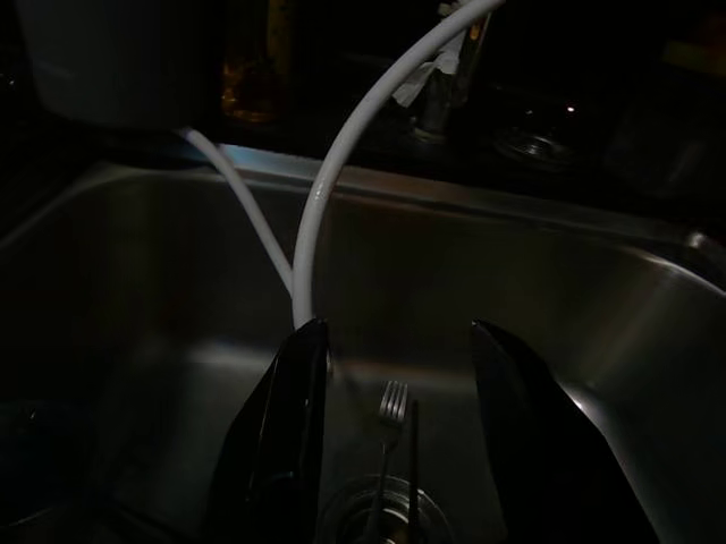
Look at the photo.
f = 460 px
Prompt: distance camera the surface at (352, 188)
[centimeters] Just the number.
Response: 37.8

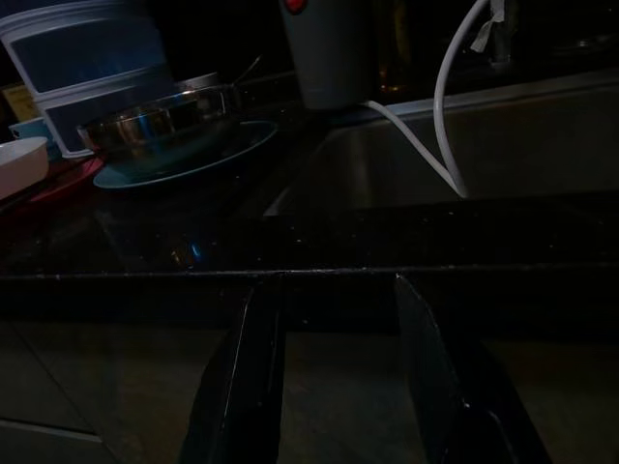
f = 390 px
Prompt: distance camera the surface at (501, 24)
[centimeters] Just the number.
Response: 53.8

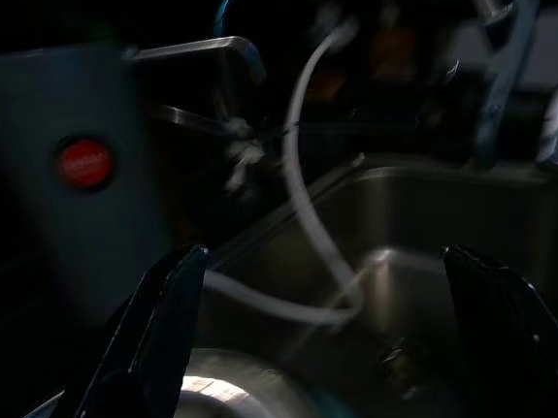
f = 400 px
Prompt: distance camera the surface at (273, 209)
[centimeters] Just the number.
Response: 59.4

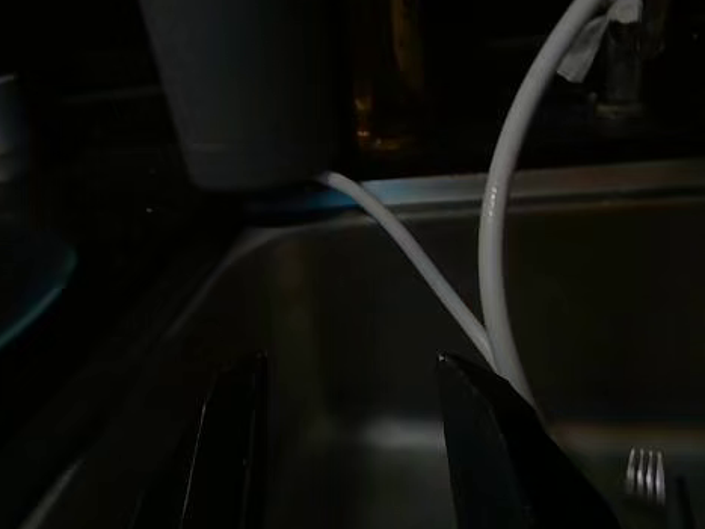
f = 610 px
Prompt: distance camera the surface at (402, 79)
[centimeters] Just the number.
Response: 43.0

